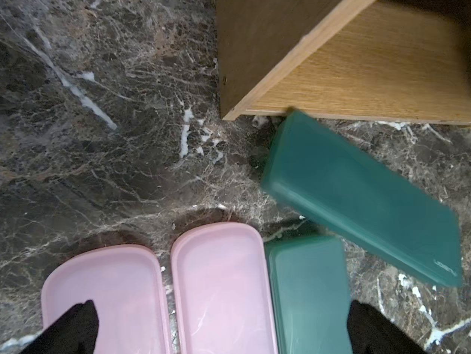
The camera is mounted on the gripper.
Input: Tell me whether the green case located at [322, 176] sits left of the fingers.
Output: no
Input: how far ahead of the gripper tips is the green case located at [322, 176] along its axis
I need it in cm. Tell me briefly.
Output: Something like 10.6 cm.
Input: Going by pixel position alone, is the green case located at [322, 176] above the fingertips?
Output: Yes.
